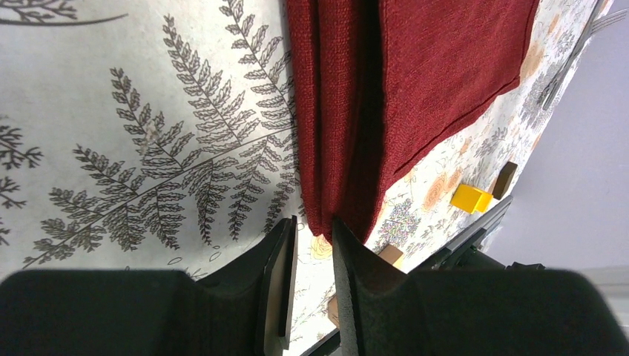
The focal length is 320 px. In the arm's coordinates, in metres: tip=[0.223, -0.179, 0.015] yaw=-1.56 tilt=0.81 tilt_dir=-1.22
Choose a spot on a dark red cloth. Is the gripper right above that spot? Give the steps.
Dark red cloth: at (407, 64)
Where the gripper would land: (306, 218)
Error right in the image ≈ 0.066 m
Error up in the image ≈ 0.058 m
Image right, in the arm's axes = (cos(yaw), sin(yaw)) = (cos(-1.56), sin(-1.56)) = (0.011, -1.000)
Image up, in the arm's axes = (-sin(yaw), cos(yaw)) = (1.000, 0.011)
Move = error right × image right + error up × image up = 0.066 × (0.011, -1.000) + 0.058 × (1.000, 0.011) = (0.059, -0.065) m
New position = tip + move = (0.223, -0.179) + (0.059, -0.065) = (0.282, -0.244) m
Distance to move = √(0.059² + (-0.065)²) = 0.088 m
Lined up (within 0.02 m)? 0.088 ≥ 0.02, so no
